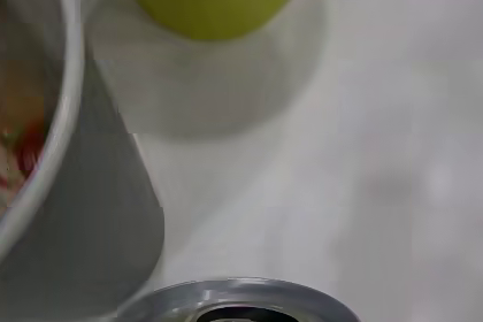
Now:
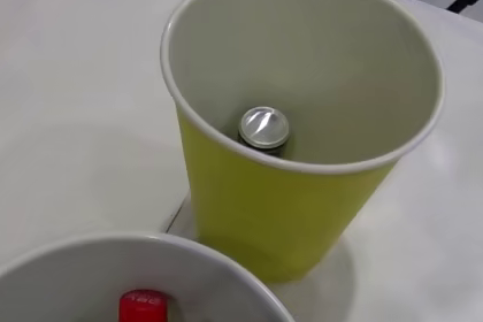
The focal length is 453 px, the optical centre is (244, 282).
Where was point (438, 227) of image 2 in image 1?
out of view
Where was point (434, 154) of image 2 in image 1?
out of view
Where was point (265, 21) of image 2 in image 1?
out of view
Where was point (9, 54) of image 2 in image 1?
out of view
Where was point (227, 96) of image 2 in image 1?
out of view
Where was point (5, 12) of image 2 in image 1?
out of view
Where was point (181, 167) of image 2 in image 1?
out of view
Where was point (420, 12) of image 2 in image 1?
out of view
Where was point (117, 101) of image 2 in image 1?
out of view
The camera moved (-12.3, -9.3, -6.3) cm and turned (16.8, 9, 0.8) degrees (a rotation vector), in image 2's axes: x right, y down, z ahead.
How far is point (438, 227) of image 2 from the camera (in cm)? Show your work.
Match in image 1: out of view, so can't triangulate
Depth ≈ 55.0 cm
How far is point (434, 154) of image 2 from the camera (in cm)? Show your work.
Match in image 1: out of view, so can't triangulate
Depth ≈ 59.9 cm
